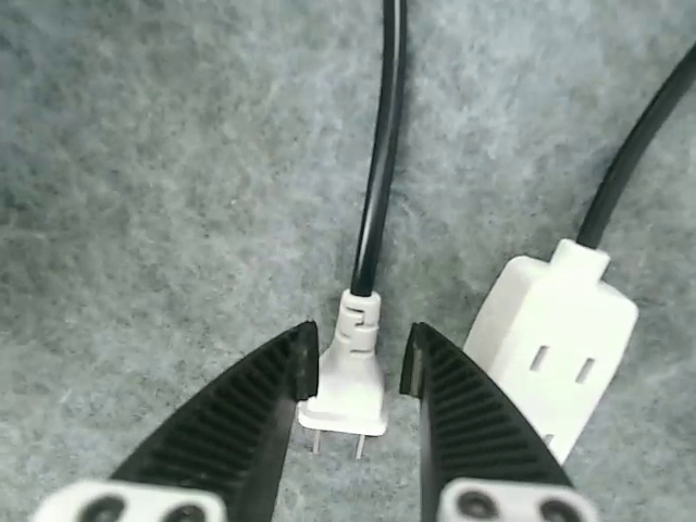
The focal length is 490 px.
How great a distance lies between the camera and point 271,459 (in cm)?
9.2

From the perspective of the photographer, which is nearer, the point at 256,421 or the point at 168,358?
the point at 256,421

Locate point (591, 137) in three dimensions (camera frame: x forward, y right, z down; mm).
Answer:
(109, 51, -27)

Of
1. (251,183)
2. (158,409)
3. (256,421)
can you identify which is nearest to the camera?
(256,421)

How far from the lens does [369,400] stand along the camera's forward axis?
0.394 ft

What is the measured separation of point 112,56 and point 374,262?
0.071m

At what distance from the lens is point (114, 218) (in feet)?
0.387

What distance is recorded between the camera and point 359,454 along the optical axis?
14.4cm

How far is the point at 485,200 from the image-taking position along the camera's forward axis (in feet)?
0.378

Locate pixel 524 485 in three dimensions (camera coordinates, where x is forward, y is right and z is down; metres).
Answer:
(0.078, 0.026, 0.035)

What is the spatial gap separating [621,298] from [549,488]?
0.052 meters

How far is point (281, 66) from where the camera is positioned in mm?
104

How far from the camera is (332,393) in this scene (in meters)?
0.120

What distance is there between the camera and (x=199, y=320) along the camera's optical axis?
0.129 metres

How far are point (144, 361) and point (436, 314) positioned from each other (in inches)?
3.16

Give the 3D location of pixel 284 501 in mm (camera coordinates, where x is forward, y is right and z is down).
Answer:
(153, -23, 75)

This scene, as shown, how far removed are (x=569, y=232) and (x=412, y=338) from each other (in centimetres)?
4.5

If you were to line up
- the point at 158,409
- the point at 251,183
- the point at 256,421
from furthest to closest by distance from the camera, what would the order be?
the point at 158,409
the point at 251,183
the point at 256,421

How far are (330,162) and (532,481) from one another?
75 mm

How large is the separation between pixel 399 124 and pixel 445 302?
4.7cm

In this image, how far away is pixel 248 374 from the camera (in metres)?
0.104

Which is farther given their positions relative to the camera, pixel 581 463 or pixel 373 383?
pixel 581 463
